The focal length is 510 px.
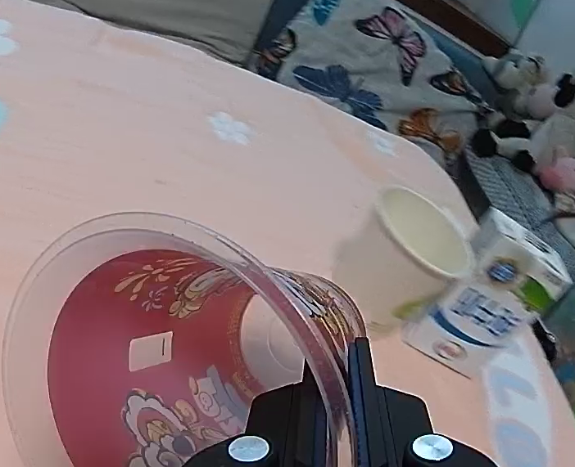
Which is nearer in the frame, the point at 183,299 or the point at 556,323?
the point at 183,299

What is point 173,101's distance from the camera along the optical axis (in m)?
0.432

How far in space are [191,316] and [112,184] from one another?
208 mm

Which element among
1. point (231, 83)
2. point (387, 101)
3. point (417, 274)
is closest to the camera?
point (417, 274)

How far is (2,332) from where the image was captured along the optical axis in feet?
0.688

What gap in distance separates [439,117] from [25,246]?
1198 mm

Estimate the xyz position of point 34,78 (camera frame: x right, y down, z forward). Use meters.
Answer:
(-0.206, -0.122, 0.357)

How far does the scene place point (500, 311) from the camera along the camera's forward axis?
31.6 centimetres

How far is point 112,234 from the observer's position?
10.7 cm

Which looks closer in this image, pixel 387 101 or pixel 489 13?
pixel 387 101

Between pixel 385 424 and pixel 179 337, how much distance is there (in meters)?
0.072

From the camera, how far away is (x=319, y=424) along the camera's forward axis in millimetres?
85

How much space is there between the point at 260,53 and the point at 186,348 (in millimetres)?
1145

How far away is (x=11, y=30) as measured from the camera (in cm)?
38.5

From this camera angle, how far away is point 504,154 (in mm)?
1308

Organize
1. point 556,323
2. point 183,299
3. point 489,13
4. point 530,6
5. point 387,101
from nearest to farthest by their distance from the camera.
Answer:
point 183,299 → point 556,323 → point 387,101 → point 530,6 → point 489,13

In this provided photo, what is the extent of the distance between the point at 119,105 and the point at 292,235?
0.580 ft

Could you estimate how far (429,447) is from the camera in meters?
0.076

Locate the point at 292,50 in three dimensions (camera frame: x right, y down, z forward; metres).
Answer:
(0.008, -0.433, 1.140)

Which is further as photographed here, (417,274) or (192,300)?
(417,274)

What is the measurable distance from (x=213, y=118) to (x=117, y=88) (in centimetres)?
9.1

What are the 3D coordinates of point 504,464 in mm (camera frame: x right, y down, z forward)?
(146, 161, 299)

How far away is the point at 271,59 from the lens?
45.42 inches
